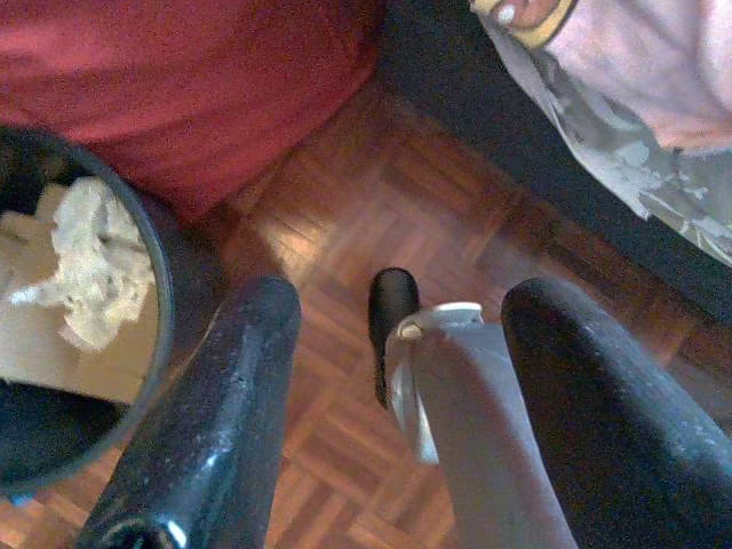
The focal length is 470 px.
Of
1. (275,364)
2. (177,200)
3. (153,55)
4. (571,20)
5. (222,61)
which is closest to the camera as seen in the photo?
(275,364)

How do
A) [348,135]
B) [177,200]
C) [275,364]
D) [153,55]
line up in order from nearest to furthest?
[275,364], [153,55], [177,200], [348,135]

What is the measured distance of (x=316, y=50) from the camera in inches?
18.68

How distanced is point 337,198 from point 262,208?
10.3cm

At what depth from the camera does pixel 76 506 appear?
2.142 feet

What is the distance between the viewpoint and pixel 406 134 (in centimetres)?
63.5

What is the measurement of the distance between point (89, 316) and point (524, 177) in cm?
52.6

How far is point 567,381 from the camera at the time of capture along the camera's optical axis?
0.243 ft

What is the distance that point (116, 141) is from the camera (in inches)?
14.69

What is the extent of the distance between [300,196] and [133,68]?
32.3 centimetres

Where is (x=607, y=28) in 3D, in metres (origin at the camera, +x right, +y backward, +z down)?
(0.148, -0.281, -0.150)

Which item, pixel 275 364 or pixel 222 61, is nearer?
pixel 275 364

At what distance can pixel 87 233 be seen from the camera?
0.440 metres

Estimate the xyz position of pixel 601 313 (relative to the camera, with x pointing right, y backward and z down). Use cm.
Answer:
(4.1, -8.1, 0.7)

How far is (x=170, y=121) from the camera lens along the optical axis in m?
0.394

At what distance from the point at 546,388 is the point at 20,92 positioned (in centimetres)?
35.4

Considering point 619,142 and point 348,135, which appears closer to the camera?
point 619,142

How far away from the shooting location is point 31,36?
259 mm

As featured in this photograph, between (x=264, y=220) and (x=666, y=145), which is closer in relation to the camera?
(x=666, y=145)

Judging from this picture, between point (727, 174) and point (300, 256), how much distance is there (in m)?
0.470

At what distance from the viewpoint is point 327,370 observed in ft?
2.116

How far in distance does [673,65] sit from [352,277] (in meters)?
0.437

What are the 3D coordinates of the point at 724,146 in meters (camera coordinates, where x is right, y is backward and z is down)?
(0.236, -0.302, -0.083)
